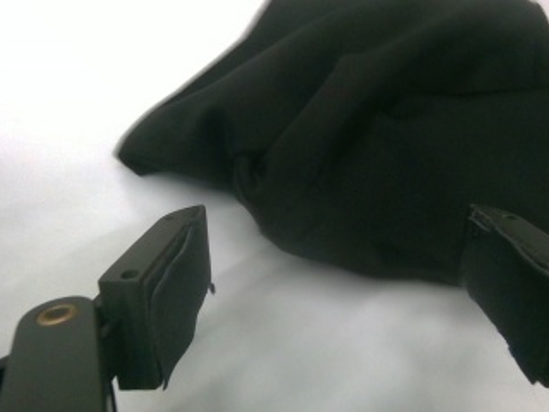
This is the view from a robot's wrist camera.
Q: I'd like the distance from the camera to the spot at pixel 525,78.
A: 187 mm.
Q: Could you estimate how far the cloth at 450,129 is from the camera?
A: 167 mm.
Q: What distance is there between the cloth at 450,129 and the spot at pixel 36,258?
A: 172 mm.
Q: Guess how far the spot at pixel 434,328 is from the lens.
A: 119 mm.
